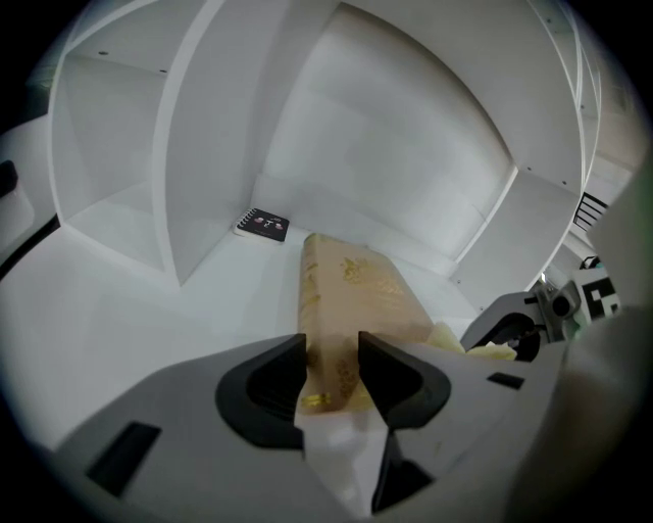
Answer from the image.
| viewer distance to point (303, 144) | 27 centimetres. |
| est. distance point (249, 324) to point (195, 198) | 13 centimetres. |
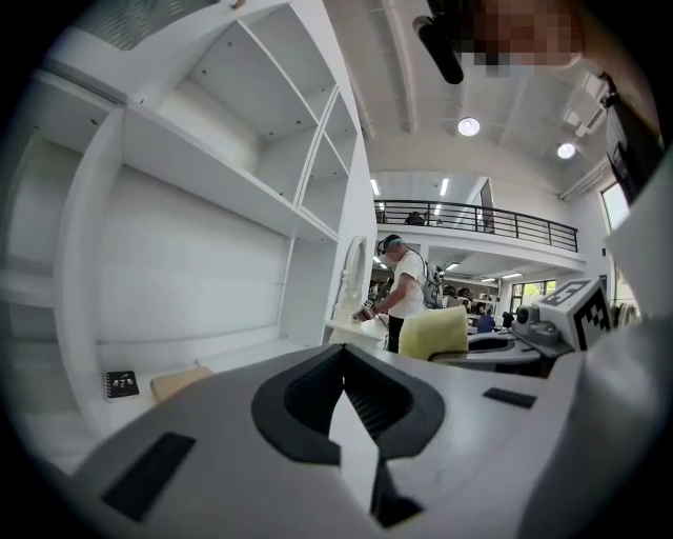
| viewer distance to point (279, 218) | 48 centimetres. |
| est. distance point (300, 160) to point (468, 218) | 515 centimetres. |
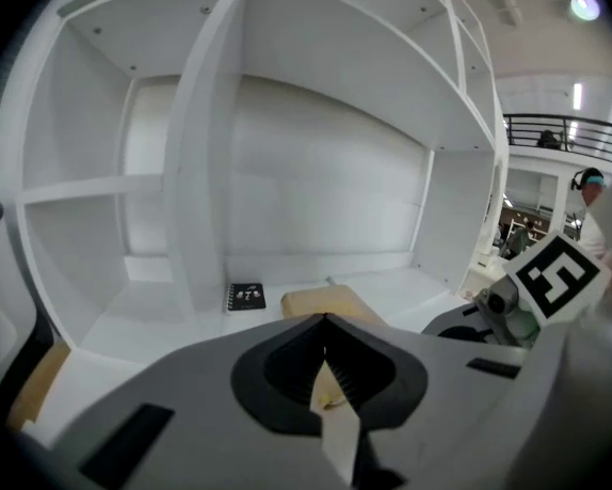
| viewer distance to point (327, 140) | 38 centimetres. |
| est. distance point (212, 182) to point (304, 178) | 24 centimetres. |
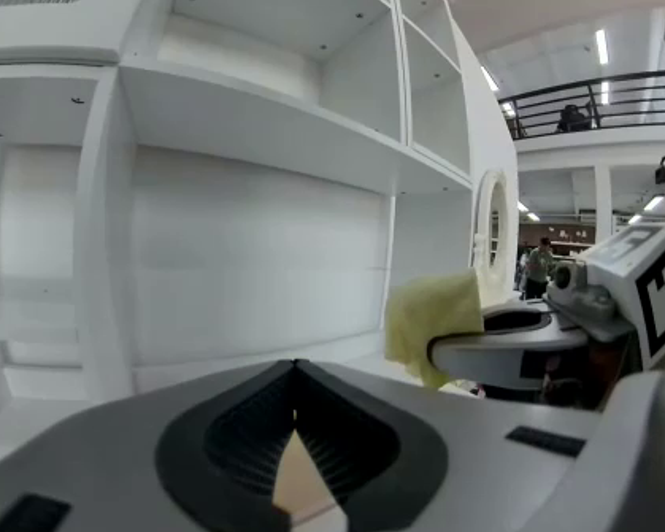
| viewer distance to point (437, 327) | 16 centimetres. |
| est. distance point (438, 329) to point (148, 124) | 42 centimetres. |
